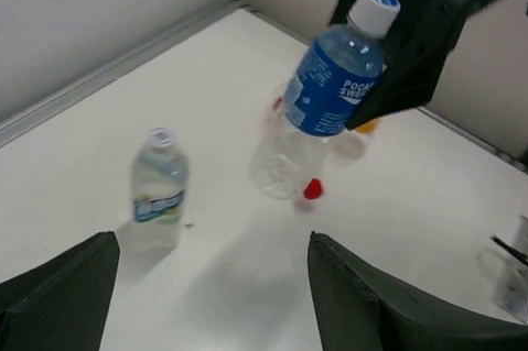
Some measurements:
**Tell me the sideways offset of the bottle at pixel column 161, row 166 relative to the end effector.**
That's 0.062 m to the left.

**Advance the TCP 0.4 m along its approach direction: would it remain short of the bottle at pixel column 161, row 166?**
Nope.

